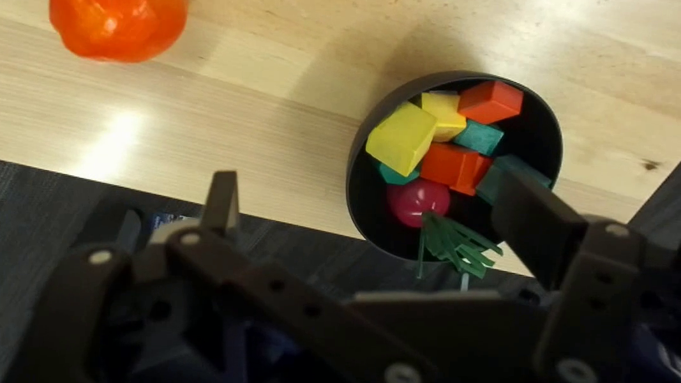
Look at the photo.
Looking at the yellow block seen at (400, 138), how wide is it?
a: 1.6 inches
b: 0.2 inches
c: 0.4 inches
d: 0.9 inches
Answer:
a
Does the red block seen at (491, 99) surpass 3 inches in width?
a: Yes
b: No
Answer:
b
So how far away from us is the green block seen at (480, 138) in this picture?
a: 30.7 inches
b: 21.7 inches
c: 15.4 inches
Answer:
c
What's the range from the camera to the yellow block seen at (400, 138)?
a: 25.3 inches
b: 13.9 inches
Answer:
b
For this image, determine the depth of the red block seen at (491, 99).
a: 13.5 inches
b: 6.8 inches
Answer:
a
